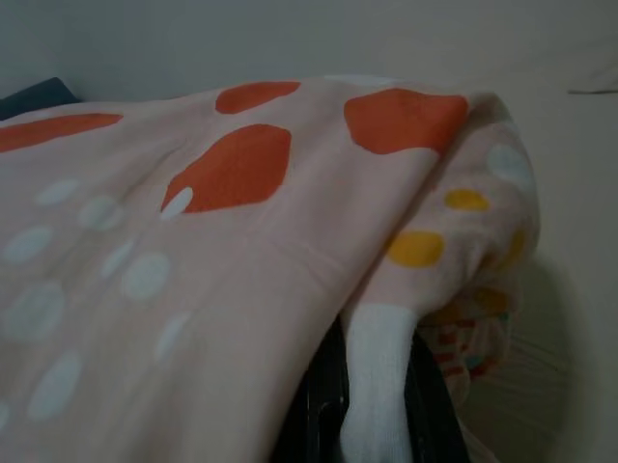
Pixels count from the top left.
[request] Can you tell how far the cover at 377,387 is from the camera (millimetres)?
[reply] 69 mm
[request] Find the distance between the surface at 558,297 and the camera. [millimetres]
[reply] 267 mm
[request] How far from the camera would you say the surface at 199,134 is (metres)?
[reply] 0.149 m
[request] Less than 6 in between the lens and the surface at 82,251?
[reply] yes
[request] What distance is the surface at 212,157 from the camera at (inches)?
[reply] 4.9 in
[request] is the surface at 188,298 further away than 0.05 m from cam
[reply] yes
